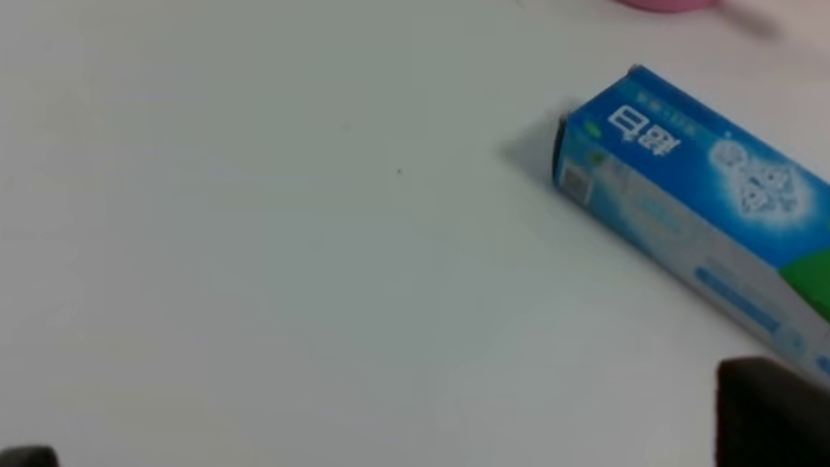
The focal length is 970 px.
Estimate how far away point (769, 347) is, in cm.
42.1
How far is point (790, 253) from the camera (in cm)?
40.1
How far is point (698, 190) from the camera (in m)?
0.420
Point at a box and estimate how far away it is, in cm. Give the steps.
Location: (808, 269)
Opposite edges: (727, 309), (816, 175)
Size in the image = sqrt((816 - 727)^2 + (309 - 175)^2) = 161 px
Actual size: about 7.0 cm
Depth = focal length * actual size / size in the image = 970 * 7.0 / 161 = 42.2 cm
